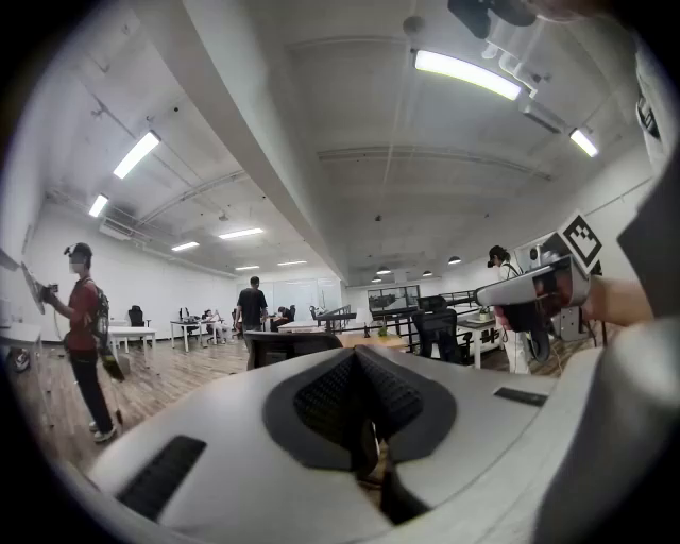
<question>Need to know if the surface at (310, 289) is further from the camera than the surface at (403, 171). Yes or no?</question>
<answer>Yes.</answer>
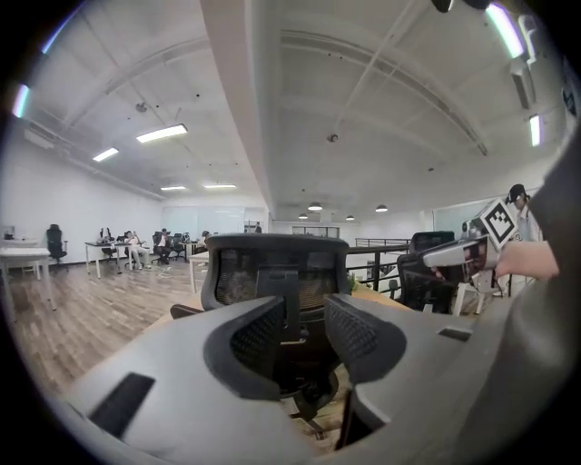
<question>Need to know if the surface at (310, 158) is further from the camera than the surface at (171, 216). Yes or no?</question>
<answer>No.</answer>
